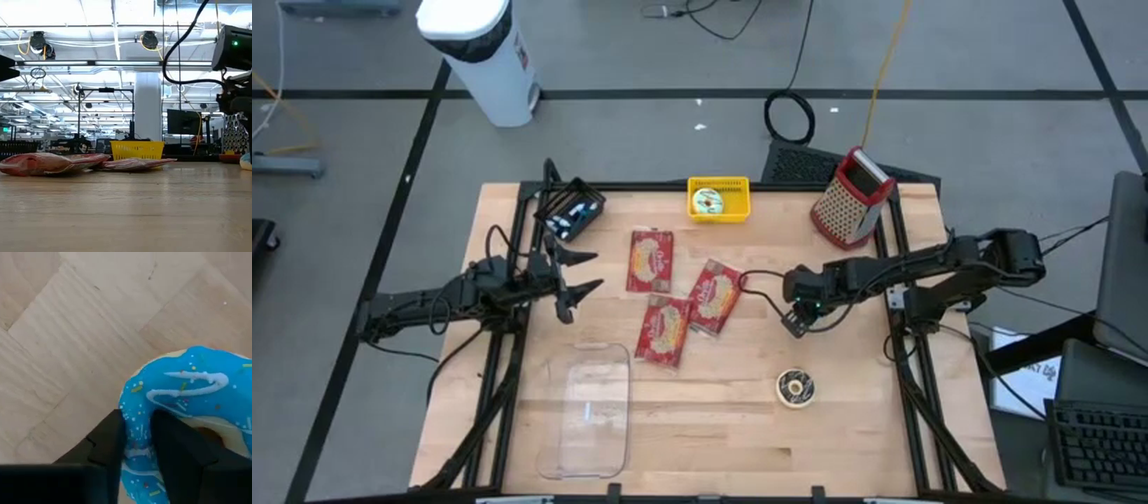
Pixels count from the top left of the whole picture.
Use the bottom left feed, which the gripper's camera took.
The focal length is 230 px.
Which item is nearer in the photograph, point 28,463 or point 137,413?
point 137,413

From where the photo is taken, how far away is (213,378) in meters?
0.08

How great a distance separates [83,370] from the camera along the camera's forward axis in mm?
120

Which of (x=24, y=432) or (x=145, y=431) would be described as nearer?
(x=145, y=431)

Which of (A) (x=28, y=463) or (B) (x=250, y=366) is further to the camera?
(A) (x=28, y=463)

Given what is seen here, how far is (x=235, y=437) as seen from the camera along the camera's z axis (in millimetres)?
88

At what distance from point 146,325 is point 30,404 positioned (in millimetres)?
77

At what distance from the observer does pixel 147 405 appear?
0.09m

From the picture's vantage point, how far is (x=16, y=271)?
11.7 centimetres

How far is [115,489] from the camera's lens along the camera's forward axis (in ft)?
0.25

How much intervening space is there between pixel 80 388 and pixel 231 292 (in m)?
0.09

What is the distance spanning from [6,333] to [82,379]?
0.163ft

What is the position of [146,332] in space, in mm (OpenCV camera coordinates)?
(10, -23, 116)

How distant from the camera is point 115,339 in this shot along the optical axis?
117mm

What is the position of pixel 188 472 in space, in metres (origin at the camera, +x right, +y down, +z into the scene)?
(0.018, 0.028, 0.066)

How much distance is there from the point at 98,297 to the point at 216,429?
3.28 inches

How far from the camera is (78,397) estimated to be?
12.2 cm
